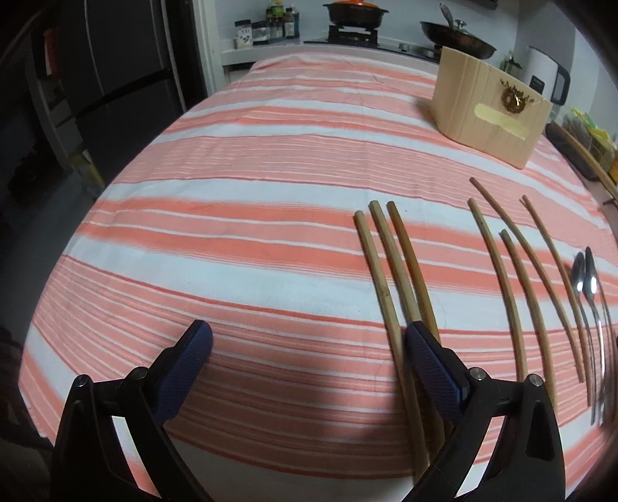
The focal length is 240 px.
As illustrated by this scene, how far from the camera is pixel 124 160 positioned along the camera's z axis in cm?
87.2

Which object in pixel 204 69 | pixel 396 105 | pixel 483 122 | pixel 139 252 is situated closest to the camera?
pixel 139 252

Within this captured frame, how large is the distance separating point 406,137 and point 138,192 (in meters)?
0.27

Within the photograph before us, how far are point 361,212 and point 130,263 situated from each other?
0.16 m

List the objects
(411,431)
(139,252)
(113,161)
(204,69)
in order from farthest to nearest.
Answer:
1. (113,161)
2. (204,69)
3. (139,252)
4. (411,431)

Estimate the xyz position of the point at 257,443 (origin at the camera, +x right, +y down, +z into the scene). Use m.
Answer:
(-0.021, 0.081, 0.077)

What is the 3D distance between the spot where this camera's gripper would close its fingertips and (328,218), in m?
0.06

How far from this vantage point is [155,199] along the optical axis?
16.5 centimetres

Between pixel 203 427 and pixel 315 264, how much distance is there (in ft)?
0.33

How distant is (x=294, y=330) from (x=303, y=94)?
0.33 metres

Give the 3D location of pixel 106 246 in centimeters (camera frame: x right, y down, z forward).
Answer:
(-15.8, -0.7, 13.9)

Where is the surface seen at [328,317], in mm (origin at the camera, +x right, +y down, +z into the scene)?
(10, 30, 112)

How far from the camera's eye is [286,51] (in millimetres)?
467

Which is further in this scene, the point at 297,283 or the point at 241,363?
the point at 297,283

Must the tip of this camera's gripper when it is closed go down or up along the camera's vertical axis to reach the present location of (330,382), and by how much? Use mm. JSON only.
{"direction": "down", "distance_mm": 21}

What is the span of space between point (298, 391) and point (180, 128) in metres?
0.32

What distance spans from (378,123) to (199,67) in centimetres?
59.7

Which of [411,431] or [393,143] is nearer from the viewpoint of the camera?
[411,431]

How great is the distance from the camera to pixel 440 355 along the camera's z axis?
0.08 m

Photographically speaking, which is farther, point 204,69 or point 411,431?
point 204,69

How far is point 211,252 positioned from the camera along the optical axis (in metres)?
0.13

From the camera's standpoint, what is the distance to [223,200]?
160 mm

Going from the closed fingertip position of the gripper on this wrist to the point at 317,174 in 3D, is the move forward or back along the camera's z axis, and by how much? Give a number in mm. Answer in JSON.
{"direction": "forward", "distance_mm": 44}

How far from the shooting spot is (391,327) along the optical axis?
4.22 inches

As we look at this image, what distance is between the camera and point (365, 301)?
0.12 m

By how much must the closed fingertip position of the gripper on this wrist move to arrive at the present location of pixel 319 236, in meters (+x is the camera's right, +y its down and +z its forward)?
(0.008, -0.045, 0.009)

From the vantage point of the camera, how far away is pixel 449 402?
0.06 m
